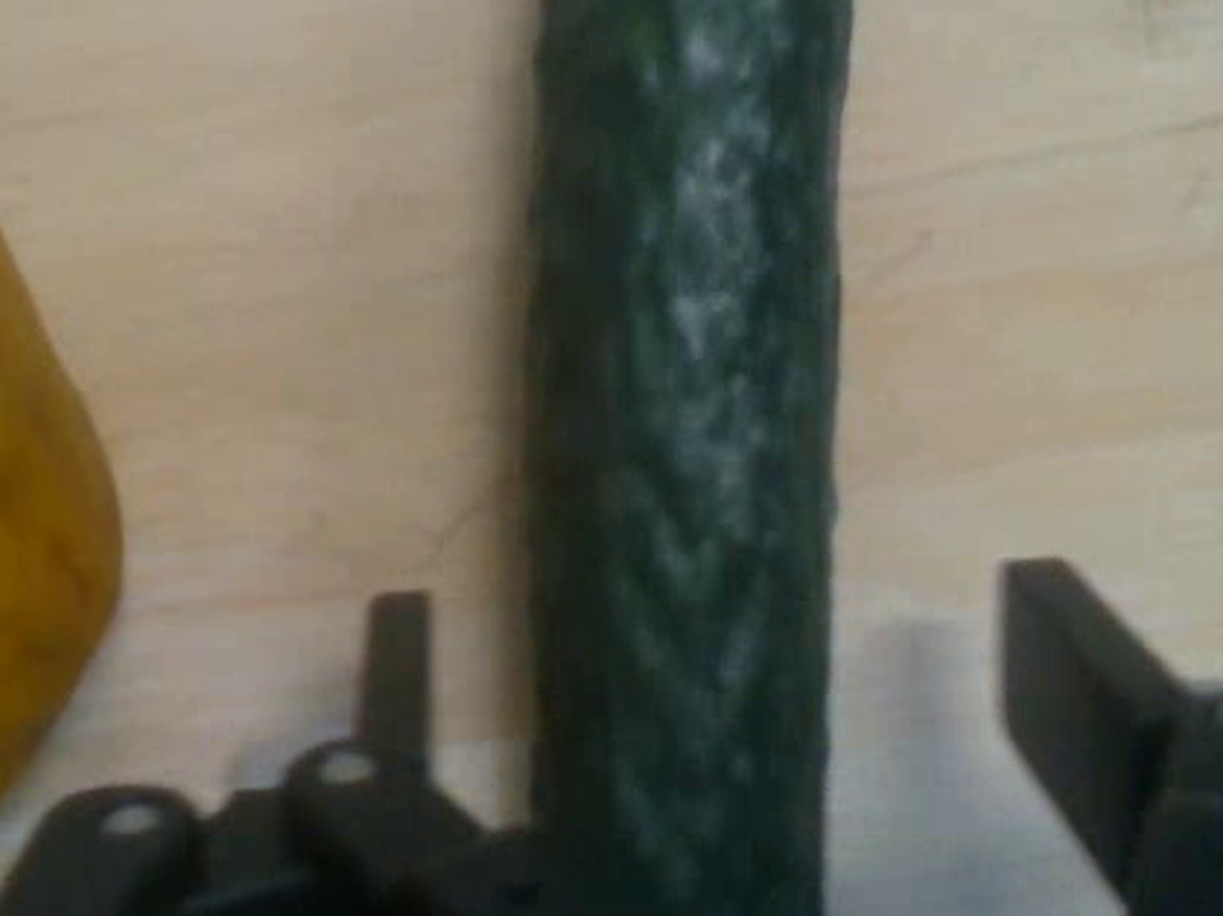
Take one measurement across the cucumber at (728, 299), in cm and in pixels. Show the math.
True size ≈ 3.7 cm
Endpoints: (534, 291), (840, 304)
Size in the image = √((840 - 534)² + (304 - 291)²) = 306 px
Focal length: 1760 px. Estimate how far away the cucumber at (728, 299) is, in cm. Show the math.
Distance = focal length × true size / size in the image = 1760 × 3.7 / 306 = 21.3 cm
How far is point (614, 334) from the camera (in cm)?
20.6
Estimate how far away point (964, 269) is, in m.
0.241
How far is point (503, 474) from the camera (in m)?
0.240
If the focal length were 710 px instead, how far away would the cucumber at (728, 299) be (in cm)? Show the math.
Distance = focal length × true size / size in the image = 710 × 3.7 / 306 = 8.6 cm
